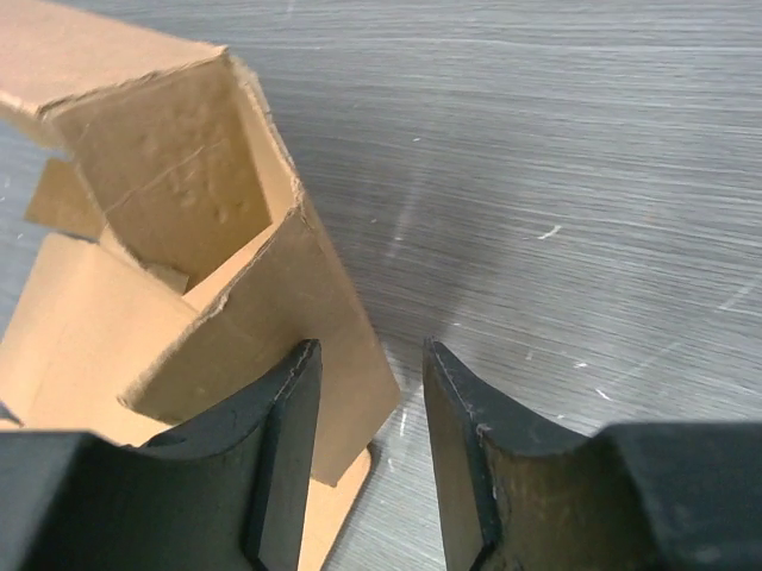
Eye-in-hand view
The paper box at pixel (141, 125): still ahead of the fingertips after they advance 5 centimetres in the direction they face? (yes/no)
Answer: No.
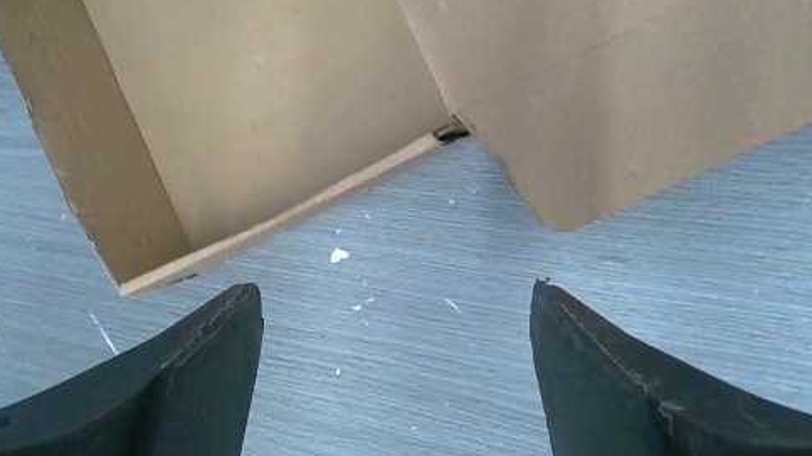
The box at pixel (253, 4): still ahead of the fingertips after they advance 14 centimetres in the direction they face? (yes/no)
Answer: Yes.
